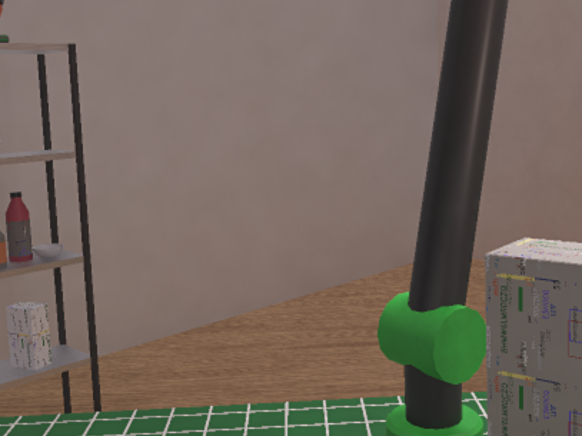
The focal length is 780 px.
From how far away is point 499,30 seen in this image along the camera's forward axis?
662 millimetres

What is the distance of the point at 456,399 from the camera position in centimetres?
68.0

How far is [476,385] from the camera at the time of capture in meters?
2.646

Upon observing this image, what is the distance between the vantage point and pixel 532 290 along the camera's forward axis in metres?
0.506

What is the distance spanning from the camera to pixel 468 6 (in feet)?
2.160

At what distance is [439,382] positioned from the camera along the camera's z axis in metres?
0.671
